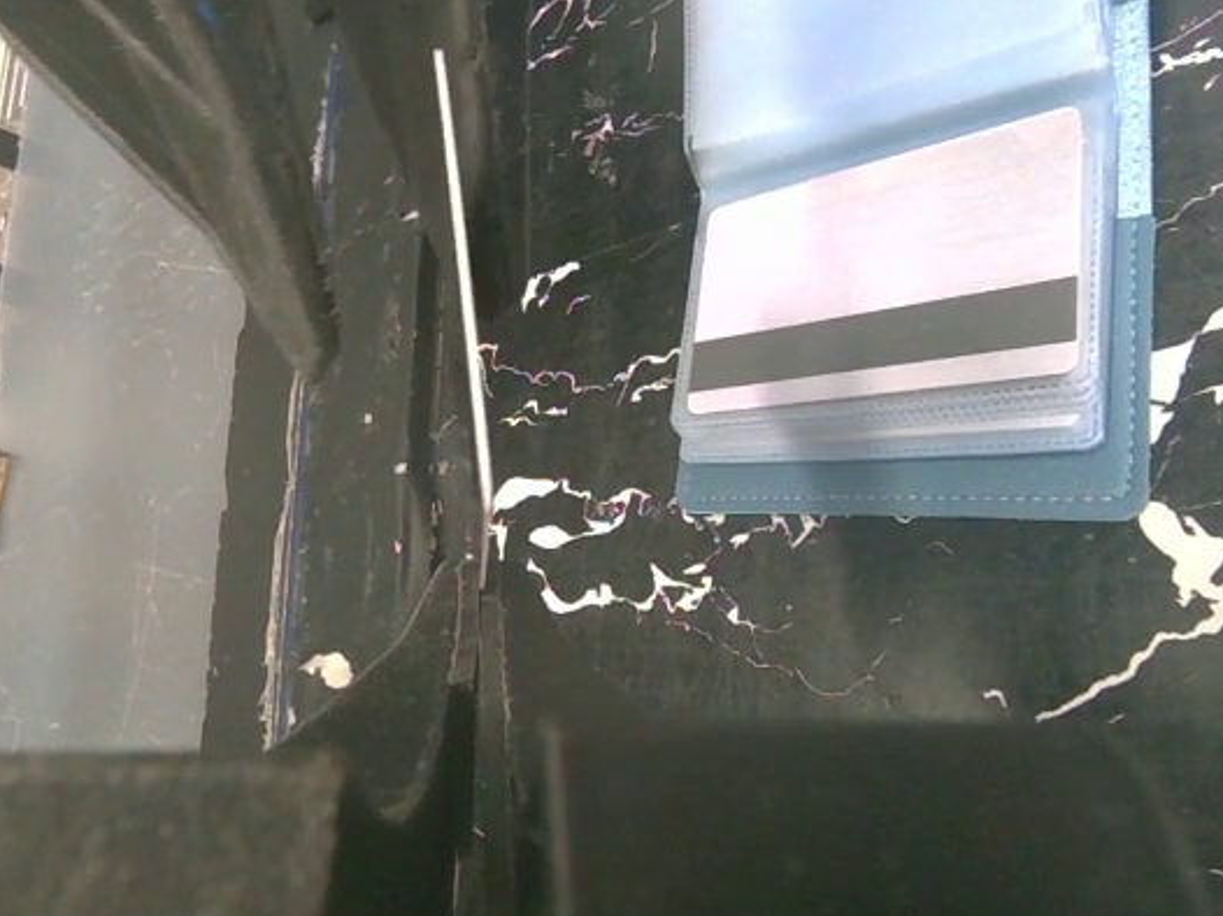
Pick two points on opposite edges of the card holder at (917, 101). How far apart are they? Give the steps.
Actual size ≈ 9.8 cm
Edges: (702, 195), (1150, 202)
Apparent size = √((1150 − 702)² + (202 − 195)²) = 448 px
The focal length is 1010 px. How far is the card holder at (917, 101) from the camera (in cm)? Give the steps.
Distance from the camera = focal length × actual size / apparent size = 1010 × 9.8 / 448 = 22.1 cm
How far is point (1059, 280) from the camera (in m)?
0.19
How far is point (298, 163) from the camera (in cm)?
12.8
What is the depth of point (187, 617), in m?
0.44
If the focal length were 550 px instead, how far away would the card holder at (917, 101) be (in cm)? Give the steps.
Distance from the camera = focal length × actual size / apparent size = 550 × 9.8 / 448 = 12.0 cm
